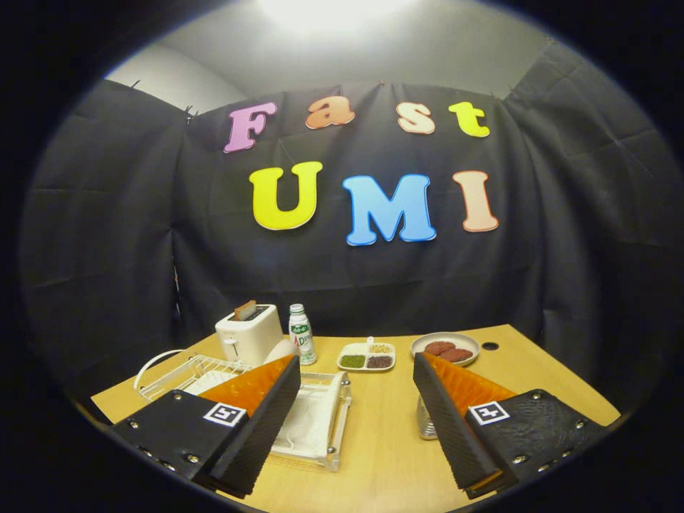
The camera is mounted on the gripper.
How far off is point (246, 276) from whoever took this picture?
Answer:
Looks like 92.5cm.
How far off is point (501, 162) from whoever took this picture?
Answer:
Looks like 79.6cm.
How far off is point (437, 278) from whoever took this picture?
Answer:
Looks like 82.8cm.
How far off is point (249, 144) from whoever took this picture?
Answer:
Looks like 92.7cm.
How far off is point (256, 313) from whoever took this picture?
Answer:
Looks like 61.2cm.
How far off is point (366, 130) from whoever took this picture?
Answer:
Looks like 87.4cm.
